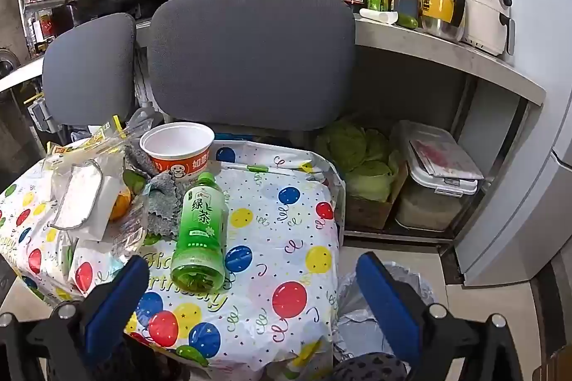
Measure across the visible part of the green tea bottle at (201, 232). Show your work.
True span ~ 6.2 cm
Endpoints: (178, 232), (225, 233)
Span in pixels = sqrt((225 - 178)**2 + (233 - 232)**2) = 47 px
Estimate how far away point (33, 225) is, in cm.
39.0
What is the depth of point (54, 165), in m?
0.39
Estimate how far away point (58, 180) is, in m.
0.40
